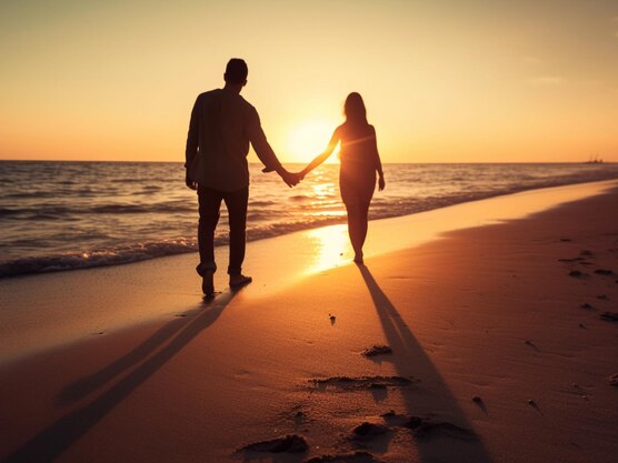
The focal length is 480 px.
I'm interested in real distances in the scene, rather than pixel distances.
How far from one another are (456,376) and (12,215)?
14.4 metres

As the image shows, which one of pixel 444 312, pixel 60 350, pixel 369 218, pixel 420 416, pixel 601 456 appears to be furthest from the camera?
pixel 369 218

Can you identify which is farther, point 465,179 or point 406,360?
point 465,179

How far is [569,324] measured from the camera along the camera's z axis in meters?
3.23

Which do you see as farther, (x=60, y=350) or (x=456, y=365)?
(x=60, y=350)

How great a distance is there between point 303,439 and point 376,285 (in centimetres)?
295

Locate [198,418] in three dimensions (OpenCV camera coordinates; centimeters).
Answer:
(-49, 82, 214)

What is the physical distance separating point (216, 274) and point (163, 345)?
249cm

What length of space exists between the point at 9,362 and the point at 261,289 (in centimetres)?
231

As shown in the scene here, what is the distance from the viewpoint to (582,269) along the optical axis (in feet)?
16.3

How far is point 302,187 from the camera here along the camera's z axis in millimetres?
32677

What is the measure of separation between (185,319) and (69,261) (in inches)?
129

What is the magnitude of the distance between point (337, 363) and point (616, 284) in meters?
2.99

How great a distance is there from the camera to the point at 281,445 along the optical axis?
187 cm

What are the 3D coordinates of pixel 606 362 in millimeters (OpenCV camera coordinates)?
(1615, 712, 2581)

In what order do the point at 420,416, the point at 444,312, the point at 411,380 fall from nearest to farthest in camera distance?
the point at 420,416, the point at 411,380, the point at 444,312

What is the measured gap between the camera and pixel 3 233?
9919 mm

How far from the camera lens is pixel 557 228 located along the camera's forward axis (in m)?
8.64

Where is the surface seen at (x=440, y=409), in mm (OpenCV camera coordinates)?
(587, 791, 2134)

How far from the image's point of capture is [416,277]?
16.7 ft

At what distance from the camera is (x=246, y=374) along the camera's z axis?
262 centimetres

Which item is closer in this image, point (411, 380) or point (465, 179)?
point (411, 380)

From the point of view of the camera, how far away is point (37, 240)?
9.01 metres
